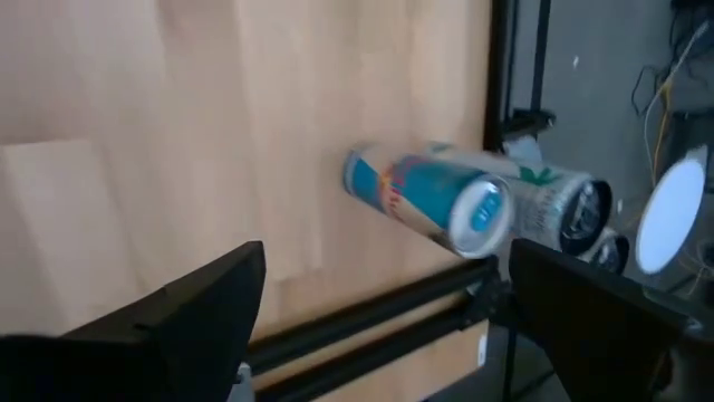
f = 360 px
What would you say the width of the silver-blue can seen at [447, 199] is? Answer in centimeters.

About 5 centimeters

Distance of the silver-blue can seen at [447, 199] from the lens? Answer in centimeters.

About 21 centimeters

